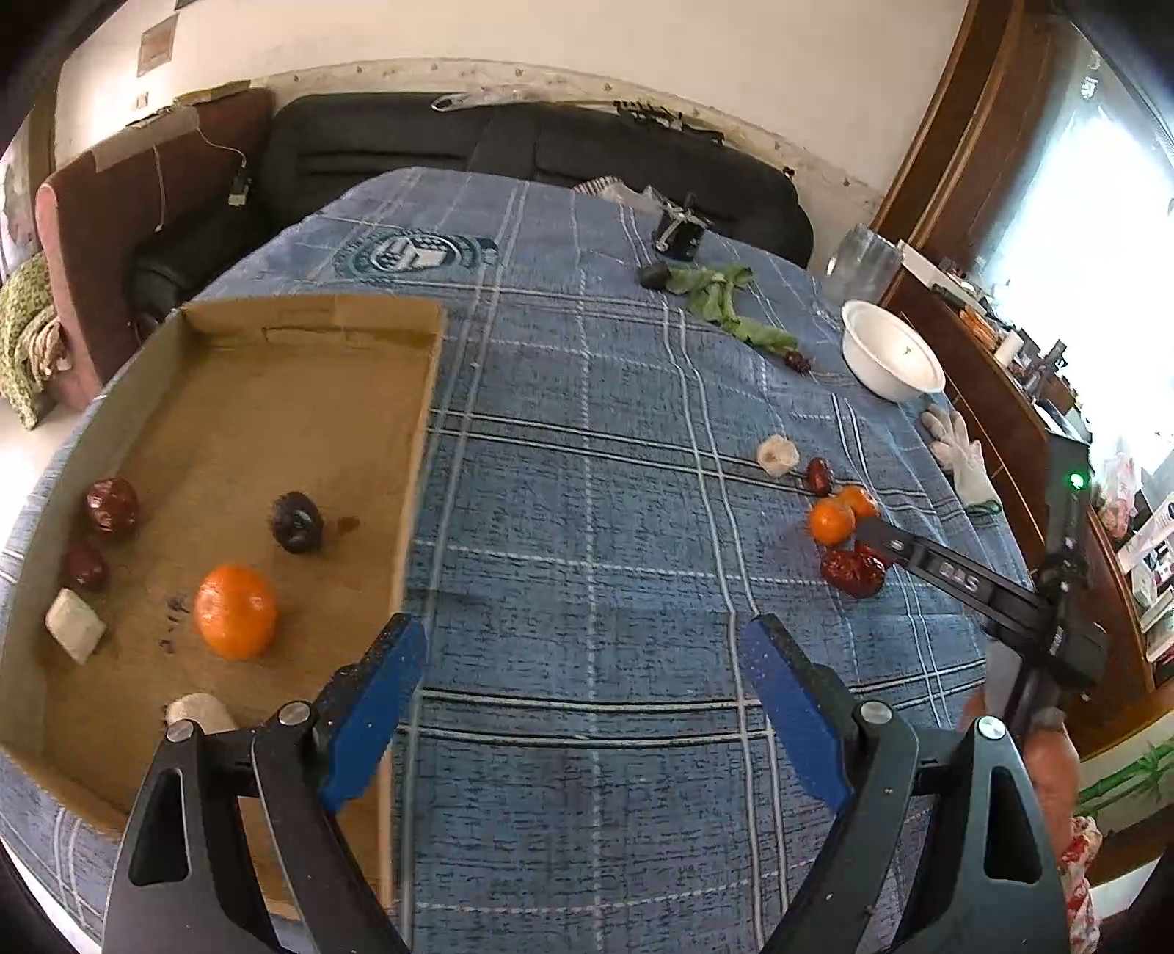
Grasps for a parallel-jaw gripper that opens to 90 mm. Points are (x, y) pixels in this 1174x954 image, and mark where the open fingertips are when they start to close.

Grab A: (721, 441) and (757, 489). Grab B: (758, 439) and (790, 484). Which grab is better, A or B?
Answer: B

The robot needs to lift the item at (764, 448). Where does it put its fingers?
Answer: [[747, 437], [800, 483]]

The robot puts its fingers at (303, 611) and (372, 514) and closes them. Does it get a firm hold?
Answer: No

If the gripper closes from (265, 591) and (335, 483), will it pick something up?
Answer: Yes

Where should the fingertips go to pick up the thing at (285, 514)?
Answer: [[259, 556], [343, 511]]

